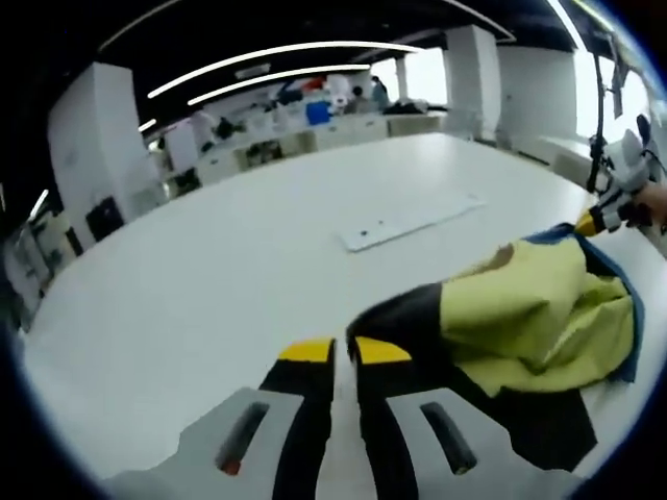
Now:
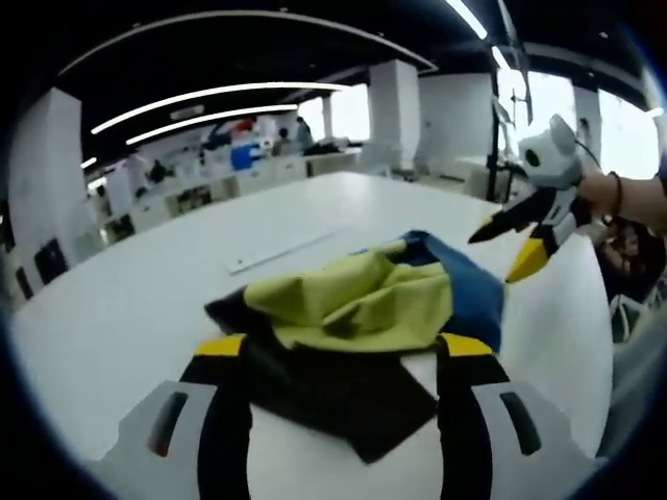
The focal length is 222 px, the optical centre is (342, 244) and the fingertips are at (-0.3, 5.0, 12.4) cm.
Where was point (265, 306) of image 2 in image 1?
[467, 335]
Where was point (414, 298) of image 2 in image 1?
[609, 322]
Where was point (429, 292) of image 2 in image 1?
[621, 315]
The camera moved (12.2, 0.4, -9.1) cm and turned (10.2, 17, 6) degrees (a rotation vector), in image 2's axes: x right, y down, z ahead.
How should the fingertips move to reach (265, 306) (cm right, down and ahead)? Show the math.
In image 1: (467, 335)
Lens distortion: too large to triangulate
Depth ≈ 21.1 cm
Right of the camera ≈ -7.8 cm
Down from the camera ≈ 6.4 cm
From the fingertips = (right, down, depth) − fingertips = (-7.8, 6.4, 21.1) − (-0.3, 5.0, 12.4) = (-7.5, 1.4, 8.7) cm
If I closed now, would that point be between the fingertips? no
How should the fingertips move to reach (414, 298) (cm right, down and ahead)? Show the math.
In image 1: (609, 322)
Lens distortion: too large to triangulate
Depth ≈ 19.9 cm
Right of the camera ≈ 6.9 cm
Down from the camera ≈ 5.2 cm
From the fingertips = (right, down, depth) − fingertips = (6.9, 5.2, 19.9) − (-0.3, 5.0, 12.4) = (7.2, 0.2, 7.5) cm
If I closed now, would that point be between the fingertips? no
